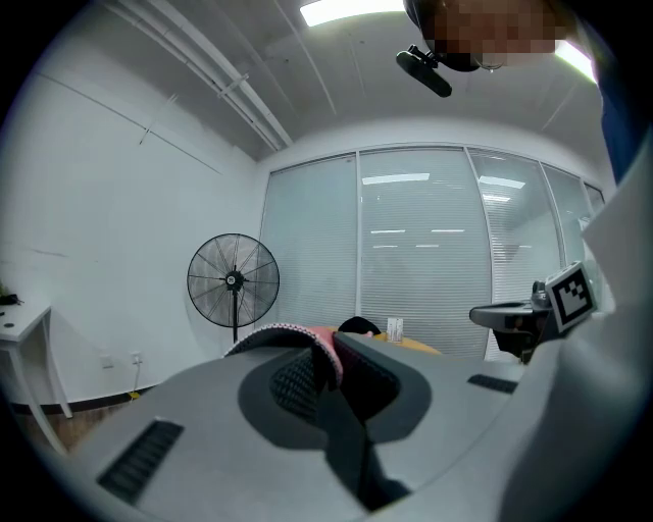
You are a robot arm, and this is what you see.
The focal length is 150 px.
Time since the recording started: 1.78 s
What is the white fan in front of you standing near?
The fan is black, not white, and it stands near the white wall and the glass panels.
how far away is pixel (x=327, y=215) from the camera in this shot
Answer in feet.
4.3 feet
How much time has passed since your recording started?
1.78 s have passed since the recording started.
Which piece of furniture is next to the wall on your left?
A white table
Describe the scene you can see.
You are looking through a wide-angle lens at a white room with glass panels and blinds along the back. A black fan stands near the corner, a white table is on the left, and a grey device with a black-and-white square marker is on the right. Part of a person is visible at the top, with the face blurred out.
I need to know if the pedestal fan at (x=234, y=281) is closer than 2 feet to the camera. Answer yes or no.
No
